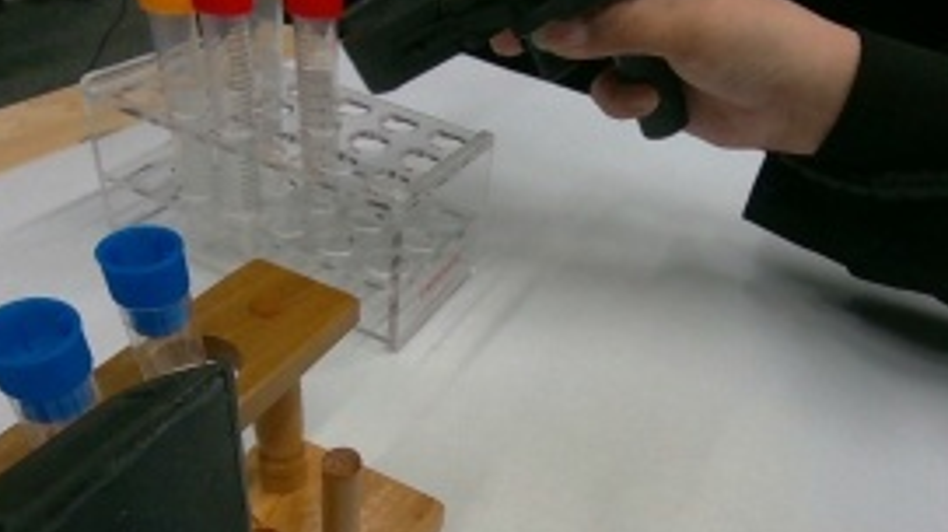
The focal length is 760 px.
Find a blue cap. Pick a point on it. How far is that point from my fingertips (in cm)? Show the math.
Where the fingertips would meet: pixel (610, 415), depth ≈ 11.4 cm
Blue cap: pixel (33, 351), depth ≈ 13.0 cm
Forward = object depth - fingertip depth = 13.0 - 11.4 = 1.6 cm
Right of the fingertips ≈ -9.8 cm
Down from the fingertips ≈ -1.0 cm
Total distance = sqrt(forward^2 + right^2 + down^2) = sqrt(1.6^2 + (-9.8)^2 + (-1.0)^2) = 10.0 cm
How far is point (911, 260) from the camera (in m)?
0.351
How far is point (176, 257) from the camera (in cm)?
15.4
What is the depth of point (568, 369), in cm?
33.8
